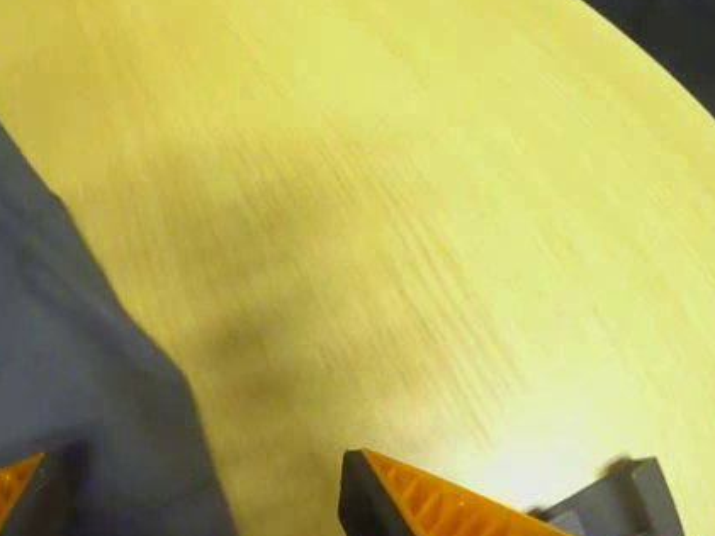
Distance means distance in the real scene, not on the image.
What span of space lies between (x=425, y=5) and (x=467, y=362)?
9.33 inches

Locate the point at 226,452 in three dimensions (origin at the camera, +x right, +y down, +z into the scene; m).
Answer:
(-0.045, 0.079, 0.190)

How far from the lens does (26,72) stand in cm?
28.7

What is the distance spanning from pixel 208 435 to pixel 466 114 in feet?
0.667

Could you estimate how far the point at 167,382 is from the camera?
7.78 inches

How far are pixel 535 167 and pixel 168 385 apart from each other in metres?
0.195

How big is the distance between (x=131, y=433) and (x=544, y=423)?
157 millimetres

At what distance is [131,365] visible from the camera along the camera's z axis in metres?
0.197

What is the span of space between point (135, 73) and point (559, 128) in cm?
23.9

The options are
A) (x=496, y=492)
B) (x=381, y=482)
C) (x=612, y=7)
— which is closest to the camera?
(x=381, y=482)

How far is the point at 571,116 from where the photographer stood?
26.0 centimetres

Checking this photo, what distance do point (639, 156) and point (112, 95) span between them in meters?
0.290

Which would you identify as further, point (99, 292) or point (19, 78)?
point (19, 78)

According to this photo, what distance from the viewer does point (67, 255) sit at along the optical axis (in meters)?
0.214

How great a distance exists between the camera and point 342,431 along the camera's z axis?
19.5cm

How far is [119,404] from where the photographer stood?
0.188 m

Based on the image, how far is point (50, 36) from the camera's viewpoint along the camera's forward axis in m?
0.302

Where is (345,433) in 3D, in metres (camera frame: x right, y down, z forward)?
(-0.001, 0.069, 0.195)

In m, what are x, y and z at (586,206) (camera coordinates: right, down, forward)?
(0.109, -0.030, 0.237)

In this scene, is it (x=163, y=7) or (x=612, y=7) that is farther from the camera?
(x=612, y=7)

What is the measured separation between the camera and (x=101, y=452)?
0.179 meters

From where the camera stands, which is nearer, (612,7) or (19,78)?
(19,78)

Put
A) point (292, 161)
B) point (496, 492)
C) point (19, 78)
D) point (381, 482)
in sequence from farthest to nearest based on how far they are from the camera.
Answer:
point (19, 78), point (292, 161), point (496, 492), point (381, 482)
